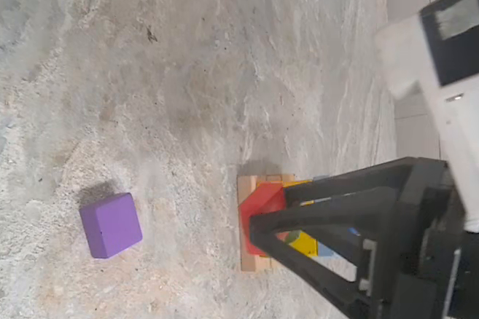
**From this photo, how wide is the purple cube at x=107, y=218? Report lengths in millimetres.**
About 32 millimetres across.

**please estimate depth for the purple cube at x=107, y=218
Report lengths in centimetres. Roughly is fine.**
The camera is 29 centimetres from the purple cube at x=107, y=218.

